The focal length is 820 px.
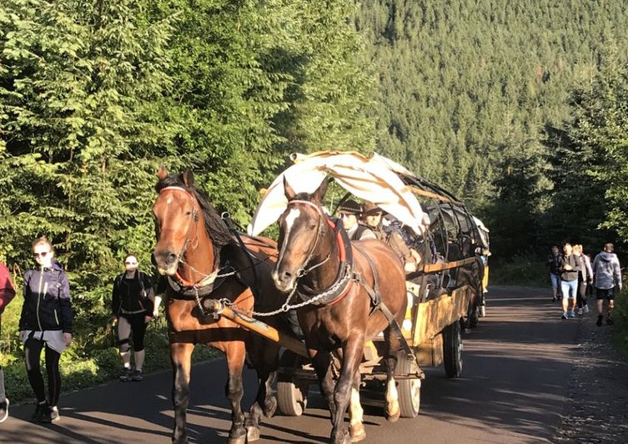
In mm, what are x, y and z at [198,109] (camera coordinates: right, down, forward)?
(-2735, -2634, 19528)

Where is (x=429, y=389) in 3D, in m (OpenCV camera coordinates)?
(1.60, 2.32, 11.19)

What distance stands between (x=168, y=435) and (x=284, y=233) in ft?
10.5

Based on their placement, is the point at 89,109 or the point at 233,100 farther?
the point at 233,100

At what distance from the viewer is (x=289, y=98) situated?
26049mm

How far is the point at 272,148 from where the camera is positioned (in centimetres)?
2411

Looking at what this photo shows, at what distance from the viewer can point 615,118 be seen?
31791 millimetres

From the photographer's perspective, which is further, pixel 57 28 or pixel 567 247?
pixel 567 247

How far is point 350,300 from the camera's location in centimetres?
713

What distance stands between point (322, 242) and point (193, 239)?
1.14 m

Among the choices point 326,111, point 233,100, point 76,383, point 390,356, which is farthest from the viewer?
point 326,111

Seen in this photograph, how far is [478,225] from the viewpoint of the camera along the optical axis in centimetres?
1870

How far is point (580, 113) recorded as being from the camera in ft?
148

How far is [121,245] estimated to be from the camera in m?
16.5

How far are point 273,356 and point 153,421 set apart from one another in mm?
1979

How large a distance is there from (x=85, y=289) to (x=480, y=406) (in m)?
9.43

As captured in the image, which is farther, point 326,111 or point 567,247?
point 326,111

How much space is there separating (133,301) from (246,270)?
18.0 feet

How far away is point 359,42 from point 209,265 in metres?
36.6

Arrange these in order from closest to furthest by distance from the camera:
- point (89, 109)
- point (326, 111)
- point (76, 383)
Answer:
1. point (76, 383)
2. point (89, 109)
3. point (326, 111)

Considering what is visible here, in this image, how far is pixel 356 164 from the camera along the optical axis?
8797 millimetres

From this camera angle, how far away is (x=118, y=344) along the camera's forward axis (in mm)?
12487

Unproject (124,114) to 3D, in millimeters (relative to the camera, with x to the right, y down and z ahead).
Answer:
(-3747, -2109, 16391)
